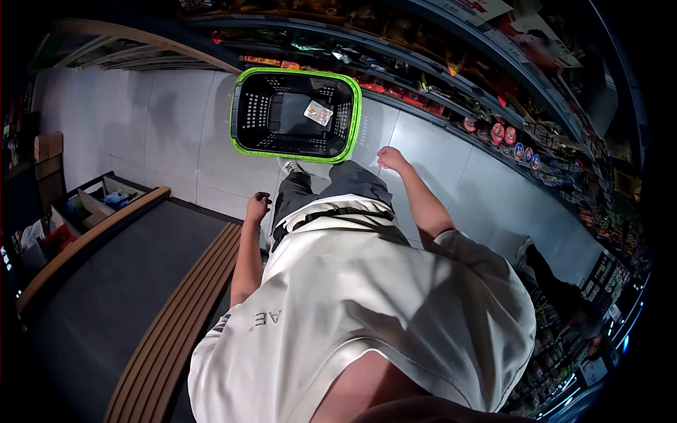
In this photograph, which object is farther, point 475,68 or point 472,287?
point 475,68

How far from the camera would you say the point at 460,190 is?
4.359 ft

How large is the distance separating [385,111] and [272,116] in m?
0.66

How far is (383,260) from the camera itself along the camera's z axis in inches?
9.90

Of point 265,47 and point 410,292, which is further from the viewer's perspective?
point 265,47

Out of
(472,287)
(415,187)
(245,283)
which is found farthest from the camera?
(415,187)

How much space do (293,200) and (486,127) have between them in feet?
3.33

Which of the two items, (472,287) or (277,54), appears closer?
(472,287)

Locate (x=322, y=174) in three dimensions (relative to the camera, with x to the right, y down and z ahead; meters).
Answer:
(-0.029, -0.148, 1.301)

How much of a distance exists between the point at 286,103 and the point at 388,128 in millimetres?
608

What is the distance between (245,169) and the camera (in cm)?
130.9

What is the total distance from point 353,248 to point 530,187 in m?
2.05

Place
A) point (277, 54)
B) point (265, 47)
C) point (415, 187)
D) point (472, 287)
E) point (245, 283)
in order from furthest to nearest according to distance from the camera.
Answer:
1. point (277, 54)
2. point (265, 47)
3. point (415, 187)
4. point (245, 283)
5. point (472, 287)

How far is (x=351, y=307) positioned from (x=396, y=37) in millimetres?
556

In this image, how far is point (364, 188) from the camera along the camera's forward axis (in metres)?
0.54

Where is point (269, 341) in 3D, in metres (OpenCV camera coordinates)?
(-0.058, 0.141, 0.175)

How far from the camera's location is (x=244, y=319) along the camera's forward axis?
209mm

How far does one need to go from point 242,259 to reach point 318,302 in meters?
0.28

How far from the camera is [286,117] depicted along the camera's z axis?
1.15 meters

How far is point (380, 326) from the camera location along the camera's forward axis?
0.17 metres

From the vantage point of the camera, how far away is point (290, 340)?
6.72 inches

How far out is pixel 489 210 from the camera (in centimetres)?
137.0

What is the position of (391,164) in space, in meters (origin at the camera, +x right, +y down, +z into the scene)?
(0.179, -0.097, 0.588)
